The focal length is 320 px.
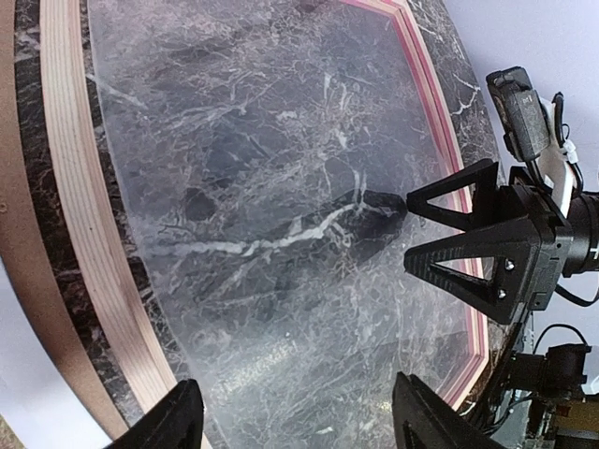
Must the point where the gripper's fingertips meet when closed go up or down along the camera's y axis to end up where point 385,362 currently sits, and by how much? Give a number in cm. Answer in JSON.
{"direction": "down", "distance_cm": 5.2}

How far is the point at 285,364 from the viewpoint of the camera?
0.174 metres

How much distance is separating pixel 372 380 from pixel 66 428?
20.2cm

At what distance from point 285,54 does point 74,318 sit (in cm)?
19.4

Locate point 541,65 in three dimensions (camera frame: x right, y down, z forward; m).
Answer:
(0.428, -0.276, 0.384)

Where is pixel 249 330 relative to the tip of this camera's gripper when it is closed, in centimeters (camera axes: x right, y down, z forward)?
(-2.5, 0.1, 7.0)

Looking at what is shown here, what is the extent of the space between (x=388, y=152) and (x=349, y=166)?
0.170ft

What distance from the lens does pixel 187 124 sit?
0.151 meters

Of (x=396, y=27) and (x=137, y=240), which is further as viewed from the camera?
(x=396, y=27)

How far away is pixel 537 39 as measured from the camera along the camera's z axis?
37.0 cm

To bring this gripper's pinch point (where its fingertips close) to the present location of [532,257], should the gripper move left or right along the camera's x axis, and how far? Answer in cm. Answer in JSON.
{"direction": "right", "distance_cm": 12.6}

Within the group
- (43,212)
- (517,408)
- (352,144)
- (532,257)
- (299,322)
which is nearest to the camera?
(43,212)

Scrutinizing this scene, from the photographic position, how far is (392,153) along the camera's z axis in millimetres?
250

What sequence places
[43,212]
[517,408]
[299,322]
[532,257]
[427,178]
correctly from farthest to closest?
1. [517,408]
2. [427,178]
3. [299,322]
4. [532,257]
5. [43,212]

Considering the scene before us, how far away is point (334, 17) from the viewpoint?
0.227 m

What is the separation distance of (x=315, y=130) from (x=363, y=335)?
143mm

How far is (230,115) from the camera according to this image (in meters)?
0.166

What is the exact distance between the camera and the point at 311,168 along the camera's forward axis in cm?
19.6

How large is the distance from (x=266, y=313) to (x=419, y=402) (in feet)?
0.357

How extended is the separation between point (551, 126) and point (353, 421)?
9.25 inches

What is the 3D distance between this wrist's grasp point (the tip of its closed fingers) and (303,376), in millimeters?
96

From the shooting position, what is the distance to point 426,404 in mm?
70

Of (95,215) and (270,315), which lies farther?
(270,315)

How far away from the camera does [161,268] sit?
0.138m

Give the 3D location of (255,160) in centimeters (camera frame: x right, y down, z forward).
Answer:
(-1.9, -3.6, 17.3)

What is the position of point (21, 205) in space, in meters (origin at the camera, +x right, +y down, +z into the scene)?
(-0.110, -0.008, 0.099)

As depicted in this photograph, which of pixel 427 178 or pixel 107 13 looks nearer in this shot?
pixel 107 13
